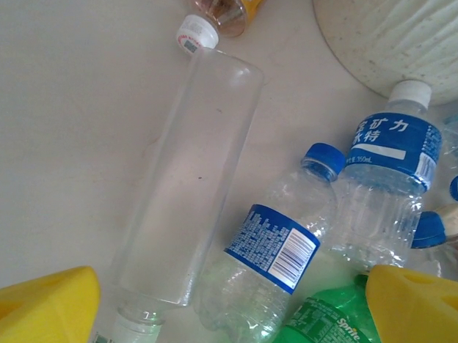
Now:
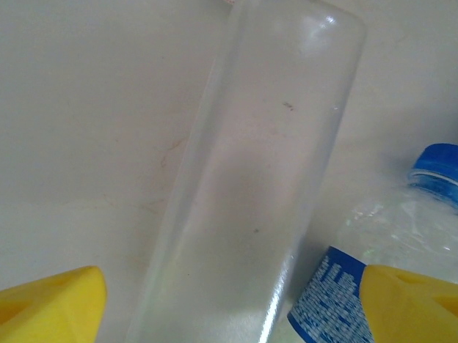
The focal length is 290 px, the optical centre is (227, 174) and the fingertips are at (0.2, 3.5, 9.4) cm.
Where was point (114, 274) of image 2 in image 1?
[103, 229]
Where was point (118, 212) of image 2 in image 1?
[109, 185]
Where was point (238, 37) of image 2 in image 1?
[193, 76]
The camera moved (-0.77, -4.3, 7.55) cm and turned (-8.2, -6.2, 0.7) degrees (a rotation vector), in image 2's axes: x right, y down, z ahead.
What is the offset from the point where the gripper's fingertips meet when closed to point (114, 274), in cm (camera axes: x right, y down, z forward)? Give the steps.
Same point in image 1: (103, 229)
Lens distortion: small
Without the rotation = (103, 229) rotated by (8.2, 6.2, -0.7) degrees = (141, 187)
Shift in y = 187 - 274 = -87 px
Pixels from centre = 187 - 174 = 13 px
Depth = (focal length * move down - pixels from centre * move ahead) / shift = (290 * (-4.3) - 13 * 7.55) / (-87) = (-1247 - 98.15) / (-87) = -1345.15 / (-87) = 15.5 cm
Right of the camera = (x - centre x) * depth / focal length = (114 - 227) * 15.5 / 290 = -6.0 cm
Down from the camera = (y - centre y) * depth / focal length = (274 - 174) * 15.5 / 290 = 5.3 cm
Offset = (right, down, depth) - fingertips = (-6.0, 5.3, 15.5) - (0.2, 3.5, 9.4) = (-6.2, 1.8, 6.1) cm
Is that point where the fingertips would close? no
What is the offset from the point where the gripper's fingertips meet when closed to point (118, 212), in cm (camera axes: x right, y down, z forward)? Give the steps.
Same point in image 1: (109, 185)
Lens distortion: small
Without the rotation = (109, 185) rotated by (8.2, 6.2, -0.7) degrees = (144, 145)
Shift in y = 145 - 212 = -67 px
Pixels from centre = 145 - 174 = -29 px
Depth = (focal length * move down - pixels from centre * move ahead) / shift = (290 * (-4.3) - (-29) * 7.55) / (-67) = (-1247 - (-218.95)) / (-67) = -1028.05 / (-67) = 15.3 cm
Right of the camera = (x - centre x) * depth / focal length = (118 - 227) * 15.3 / 290 = -5.8 cm
Down from the camera = (y - centre y) * depth / focal length = (212 - 174) * 15.3 / 290 = 2.0 cm
Offset = (right, down, depth) - fingertips = (-5.8, 2.0, 15.3) - (0.2, 3.5, 9.4) = (-6.0, -1.5, 5.9) cm
Is that point where the fingertips would close? no
